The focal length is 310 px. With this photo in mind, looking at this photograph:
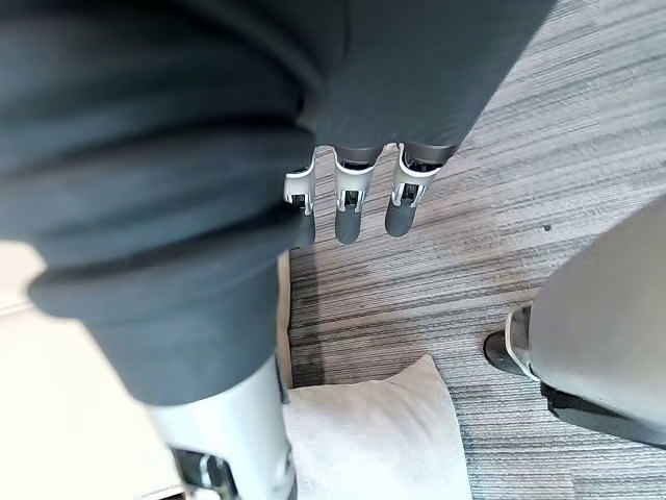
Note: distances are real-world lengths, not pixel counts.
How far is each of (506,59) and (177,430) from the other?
10.3 centimetres

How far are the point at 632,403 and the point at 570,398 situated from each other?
0.06 meters

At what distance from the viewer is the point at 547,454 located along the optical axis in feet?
1.39

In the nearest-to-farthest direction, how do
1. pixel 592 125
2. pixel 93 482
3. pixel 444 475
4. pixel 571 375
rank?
pixel 571 375, pixel 93 482, pixel 444 475, pixel 592 125

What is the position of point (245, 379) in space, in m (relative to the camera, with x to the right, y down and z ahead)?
(-0.016, 0.024, 0.065)

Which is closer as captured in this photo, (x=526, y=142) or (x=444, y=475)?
(x=444, y=475)

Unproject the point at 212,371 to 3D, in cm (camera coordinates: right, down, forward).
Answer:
(-2.1, 2.1, 6.0)

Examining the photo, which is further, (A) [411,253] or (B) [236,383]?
(A) [411,253]

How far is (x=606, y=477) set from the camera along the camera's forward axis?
0.40m

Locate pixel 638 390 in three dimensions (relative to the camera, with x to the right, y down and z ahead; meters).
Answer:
(0.131, 0.053, 0.129)

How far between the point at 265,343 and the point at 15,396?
0.40 m

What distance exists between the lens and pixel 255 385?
6.7 cm

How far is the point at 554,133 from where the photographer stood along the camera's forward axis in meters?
0.51

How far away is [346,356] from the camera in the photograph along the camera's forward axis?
574mm

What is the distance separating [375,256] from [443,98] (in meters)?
0.52

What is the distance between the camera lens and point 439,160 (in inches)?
4.69

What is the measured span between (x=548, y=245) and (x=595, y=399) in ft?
1.27

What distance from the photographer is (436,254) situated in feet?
1.79

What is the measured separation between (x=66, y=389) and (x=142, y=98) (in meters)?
0.37

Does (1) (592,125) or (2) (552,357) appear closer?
(2) (552,357)

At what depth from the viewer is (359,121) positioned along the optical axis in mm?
77

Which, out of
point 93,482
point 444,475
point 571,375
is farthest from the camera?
point 444,475

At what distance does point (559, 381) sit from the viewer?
18.5 centimetres
